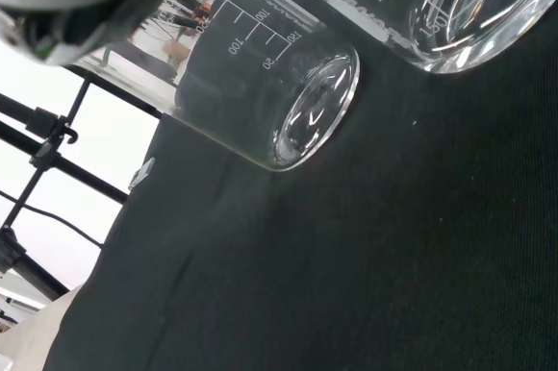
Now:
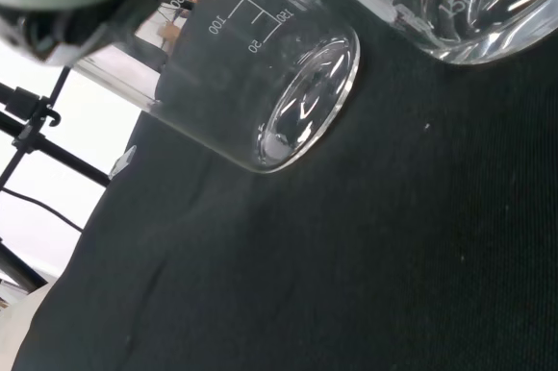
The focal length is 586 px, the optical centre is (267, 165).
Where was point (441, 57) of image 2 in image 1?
[426, 68]
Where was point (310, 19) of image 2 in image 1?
[316, 40]
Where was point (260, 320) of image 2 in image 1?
[282, 288]
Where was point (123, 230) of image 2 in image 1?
[148, 232]
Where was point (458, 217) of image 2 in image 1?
[438, 190]
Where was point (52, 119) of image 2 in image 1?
[70, 137]
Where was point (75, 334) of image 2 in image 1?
[108, 327]
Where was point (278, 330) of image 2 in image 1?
[298, 293]
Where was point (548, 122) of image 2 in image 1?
[503, 115]
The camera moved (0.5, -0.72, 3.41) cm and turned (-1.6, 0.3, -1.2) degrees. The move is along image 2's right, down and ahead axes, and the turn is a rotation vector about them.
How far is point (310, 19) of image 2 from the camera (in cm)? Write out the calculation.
Match in image 1: (316, 40)
Lens distortion: small
Without the rotation = (316, 40) rotated by (1.6, -0.3, 1.2) degrees = (316, 24)
Shift in x = 316 - 310 = 6 px, too small to triangulate
Depth by eye ≈ 21.4 cm
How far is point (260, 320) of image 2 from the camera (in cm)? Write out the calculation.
Match in image 1: (282, 288)
Lens distortion: small
Without the rotation = (282, 288) rotated by (1.6, -0.3, 1.2) degrees = (276, 271)
Shift in y = 271 - 320 = -49 px
Pixels from centre = 271 - 165 = 106 px
Depth = (focal length × move down - pixels from centre × move ahead) / shift = (586 × (-0.72) - 106 × 3.41) / (-49) = (-421.92 - 361.46) / (-49) = -783.38 / (-49) = 16.0 cm
